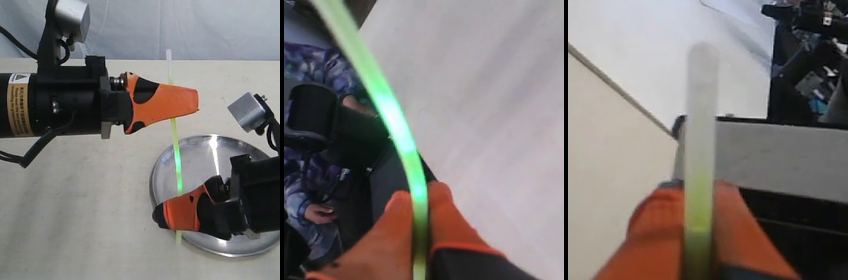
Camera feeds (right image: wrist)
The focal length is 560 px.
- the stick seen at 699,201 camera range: 9.9 cm
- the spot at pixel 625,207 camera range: 61.1 cm
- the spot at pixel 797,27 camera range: 139.3 cm
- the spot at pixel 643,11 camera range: 106.3 cm
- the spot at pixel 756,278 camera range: 8.3 cm
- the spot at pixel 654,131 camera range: 77.2 cm
